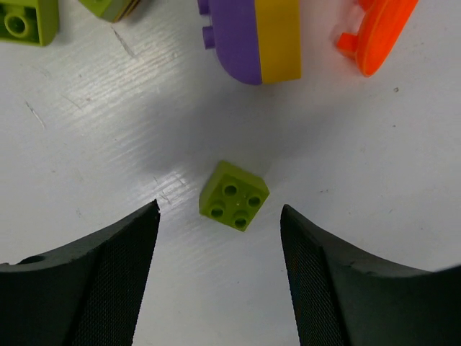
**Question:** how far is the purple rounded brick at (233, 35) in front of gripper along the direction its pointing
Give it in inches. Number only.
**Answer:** 1.7

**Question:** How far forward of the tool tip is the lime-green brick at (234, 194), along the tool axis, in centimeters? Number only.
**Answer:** 1.5

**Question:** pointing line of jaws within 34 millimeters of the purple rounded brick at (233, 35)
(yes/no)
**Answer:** no

